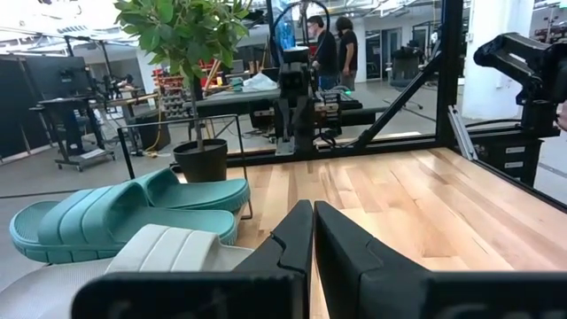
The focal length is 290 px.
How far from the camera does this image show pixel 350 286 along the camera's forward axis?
62 mm

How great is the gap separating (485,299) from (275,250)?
0.137 ft

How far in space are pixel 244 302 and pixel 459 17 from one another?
2.481ft

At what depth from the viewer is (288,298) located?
0.116 ft

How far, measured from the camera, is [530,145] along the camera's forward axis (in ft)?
2.145

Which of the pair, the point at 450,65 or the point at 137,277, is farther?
the point at 450,65

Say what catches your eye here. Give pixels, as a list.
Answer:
- table (390, 190)

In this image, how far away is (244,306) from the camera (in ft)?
0.116

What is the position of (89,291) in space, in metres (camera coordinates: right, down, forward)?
(-0.024, 0.016, 0.035)

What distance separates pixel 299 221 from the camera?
84 mm

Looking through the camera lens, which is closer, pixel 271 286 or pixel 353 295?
pixel 271 286

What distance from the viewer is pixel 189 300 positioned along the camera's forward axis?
3.5cm

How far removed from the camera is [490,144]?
26.11 inches

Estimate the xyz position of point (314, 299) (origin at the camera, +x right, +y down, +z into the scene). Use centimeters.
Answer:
(2.8, 13.4, 28.1)

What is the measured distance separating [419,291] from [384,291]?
0.011 metres

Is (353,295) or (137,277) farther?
(353,295)

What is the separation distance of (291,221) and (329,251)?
14 mm

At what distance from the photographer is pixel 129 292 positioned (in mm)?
35
